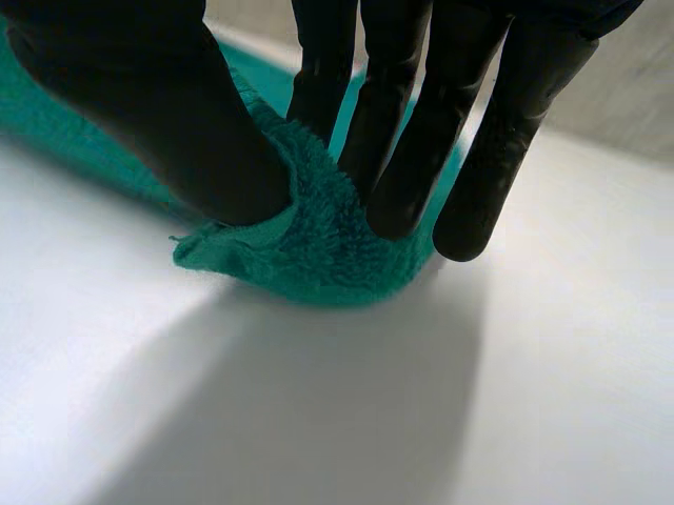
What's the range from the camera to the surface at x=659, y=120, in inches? approx. 21.7 in
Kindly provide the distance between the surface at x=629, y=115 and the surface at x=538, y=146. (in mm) approx. 178 mm
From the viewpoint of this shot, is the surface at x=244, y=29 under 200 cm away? yes
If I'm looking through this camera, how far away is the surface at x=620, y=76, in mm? approx. 546 mm
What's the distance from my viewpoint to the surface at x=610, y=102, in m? approx. 0.563 m
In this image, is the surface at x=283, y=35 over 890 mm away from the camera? no
